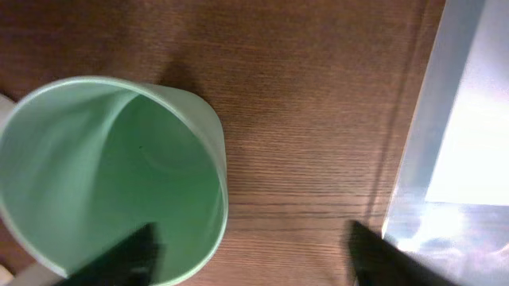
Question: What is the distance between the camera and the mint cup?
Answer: 15 centimeters, roughly.

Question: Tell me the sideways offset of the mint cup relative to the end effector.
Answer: Roughly 8 centimeters left.

